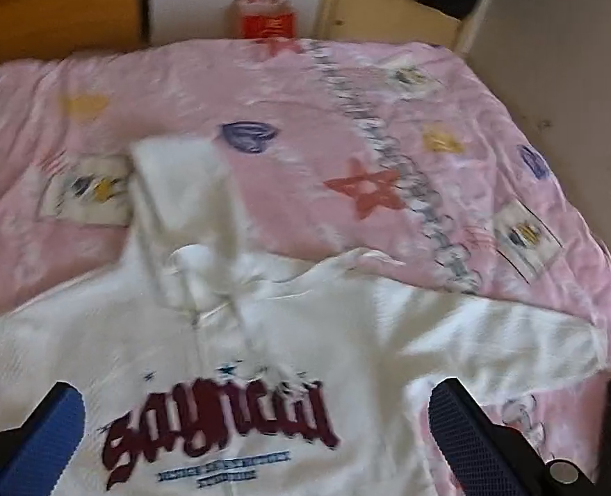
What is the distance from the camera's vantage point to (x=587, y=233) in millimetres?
905

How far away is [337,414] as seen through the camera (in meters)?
0.577

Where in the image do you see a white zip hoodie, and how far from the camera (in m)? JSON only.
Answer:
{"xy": [256, 425], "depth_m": 0.544}

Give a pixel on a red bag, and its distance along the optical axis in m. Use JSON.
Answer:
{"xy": [267, 19], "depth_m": 1.614}

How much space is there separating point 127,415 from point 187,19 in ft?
5.659

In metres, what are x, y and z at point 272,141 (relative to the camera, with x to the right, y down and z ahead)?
(-0.065, -0.223, 0.879)

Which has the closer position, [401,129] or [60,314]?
[60,314]

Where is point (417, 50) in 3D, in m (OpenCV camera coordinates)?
(0.360, -0.614, 1.212)

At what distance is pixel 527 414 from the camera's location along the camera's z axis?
2.046 feet

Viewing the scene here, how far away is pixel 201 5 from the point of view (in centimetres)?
163.7

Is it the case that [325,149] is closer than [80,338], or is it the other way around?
[80,338]

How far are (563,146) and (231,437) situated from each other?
2.033 metres

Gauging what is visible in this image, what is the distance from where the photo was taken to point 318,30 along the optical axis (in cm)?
193.5

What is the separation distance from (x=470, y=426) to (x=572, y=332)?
819 millimetres

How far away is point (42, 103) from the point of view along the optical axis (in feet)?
2.719

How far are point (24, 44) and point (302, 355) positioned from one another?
1.609 m

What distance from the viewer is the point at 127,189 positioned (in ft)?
2.423

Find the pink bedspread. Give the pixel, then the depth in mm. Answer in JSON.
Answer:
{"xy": [395, 126], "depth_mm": 985}

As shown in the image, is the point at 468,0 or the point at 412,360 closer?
the point at 412,360

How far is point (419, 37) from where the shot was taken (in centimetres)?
214.0
